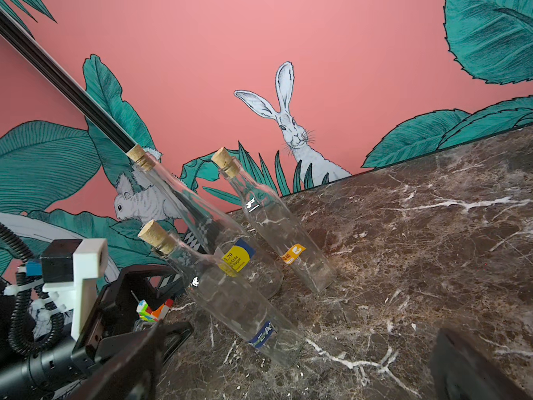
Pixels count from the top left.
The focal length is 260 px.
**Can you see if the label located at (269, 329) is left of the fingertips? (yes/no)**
Yes.

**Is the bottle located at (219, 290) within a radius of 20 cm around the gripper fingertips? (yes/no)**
No.

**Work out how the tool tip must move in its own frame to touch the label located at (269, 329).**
Left: 3.7 cm, down: 22.2 cm, forward: 17.3 cm.

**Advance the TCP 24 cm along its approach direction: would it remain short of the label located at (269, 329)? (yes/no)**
No.

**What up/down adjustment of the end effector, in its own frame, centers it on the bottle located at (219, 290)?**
Down: 15.3 cm.

